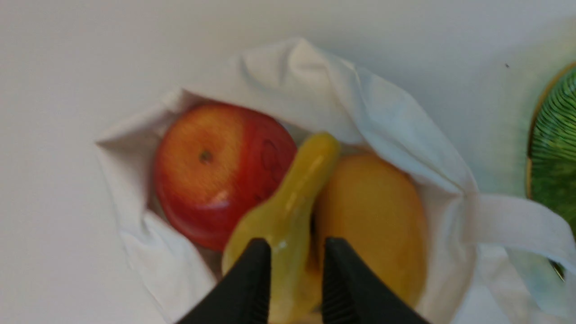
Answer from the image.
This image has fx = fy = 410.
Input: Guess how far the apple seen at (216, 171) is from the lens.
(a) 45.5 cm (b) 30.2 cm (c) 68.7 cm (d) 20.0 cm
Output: (d)
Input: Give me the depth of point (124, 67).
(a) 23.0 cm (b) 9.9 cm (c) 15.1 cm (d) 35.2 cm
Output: (d)
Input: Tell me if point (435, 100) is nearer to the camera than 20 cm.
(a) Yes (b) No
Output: (b)
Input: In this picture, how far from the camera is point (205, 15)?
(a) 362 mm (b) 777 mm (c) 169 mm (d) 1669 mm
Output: (a)
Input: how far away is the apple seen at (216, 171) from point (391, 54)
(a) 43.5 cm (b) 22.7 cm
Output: (b)
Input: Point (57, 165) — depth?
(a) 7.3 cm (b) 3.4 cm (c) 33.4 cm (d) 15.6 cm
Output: (c)
